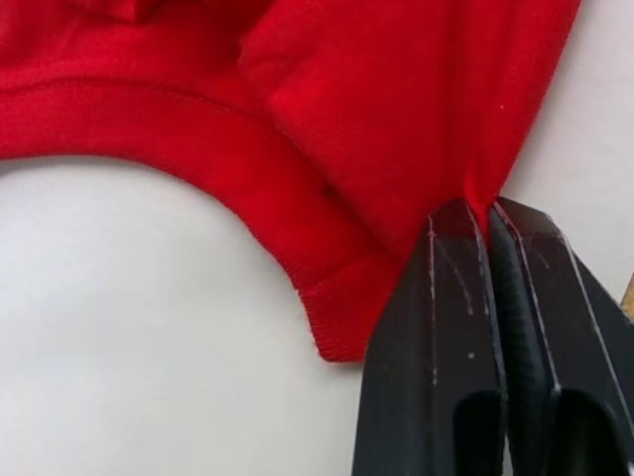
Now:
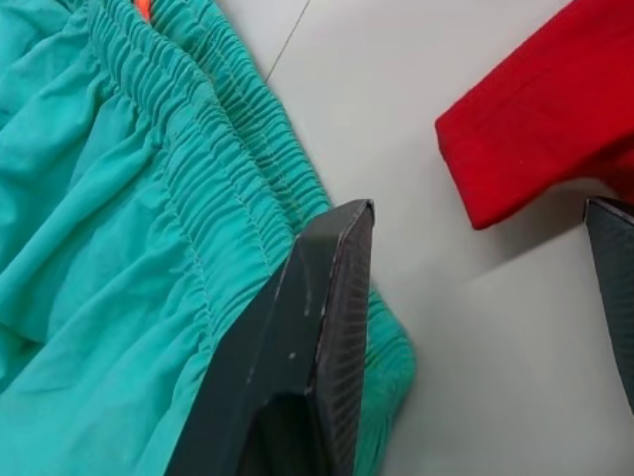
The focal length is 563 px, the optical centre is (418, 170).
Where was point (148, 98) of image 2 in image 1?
out of view
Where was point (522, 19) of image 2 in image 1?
out of view
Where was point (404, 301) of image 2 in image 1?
out of view
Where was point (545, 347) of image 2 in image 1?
out of view
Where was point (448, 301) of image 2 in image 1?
out of view
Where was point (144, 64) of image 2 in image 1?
out of view
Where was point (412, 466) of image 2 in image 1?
out of view
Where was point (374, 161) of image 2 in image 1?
out of view
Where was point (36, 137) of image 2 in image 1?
out of view
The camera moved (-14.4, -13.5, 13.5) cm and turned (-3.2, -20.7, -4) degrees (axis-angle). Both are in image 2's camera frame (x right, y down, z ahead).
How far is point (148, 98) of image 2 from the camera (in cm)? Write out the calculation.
In image 1: out of view, so can't triangulate
Depth ≈ 15.5 cm
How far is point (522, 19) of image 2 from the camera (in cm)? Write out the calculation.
In image 1: out of view, so can't triangulate
Depth ≈ 12.1 cm
